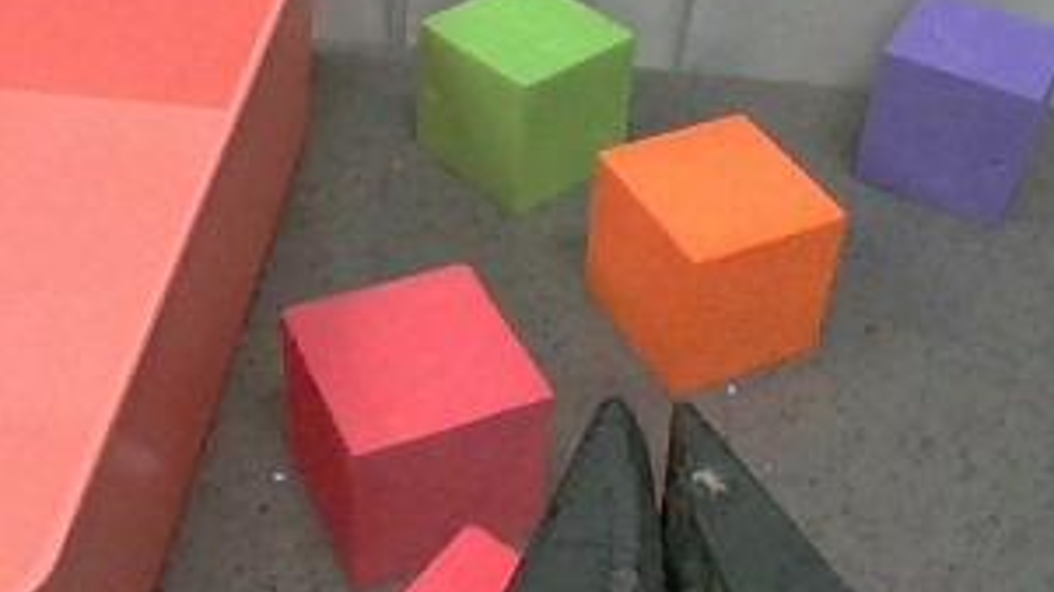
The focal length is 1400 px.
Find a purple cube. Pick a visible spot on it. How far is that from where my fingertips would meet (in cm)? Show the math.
Where the fingertips would meet: pixel (640, 452), depth ≈ 10.2 cm
Purple cube: pixel (971, 71), depth ≈ 52.7 cm
Forward = object depth − fingertip depth = 52.7 − 10.2 = 42.5 cm
Right of the fingertips ≈ 16.8 cm
Down from the fingertips ≈ -6.6 cm
Total distance = √(forward² + right² + down²) = √(42.5² + 16.8² + (-6.6)²) = 46.2 cm
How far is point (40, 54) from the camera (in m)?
0.572
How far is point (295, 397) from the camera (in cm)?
41.1
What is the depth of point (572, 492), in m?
0.086
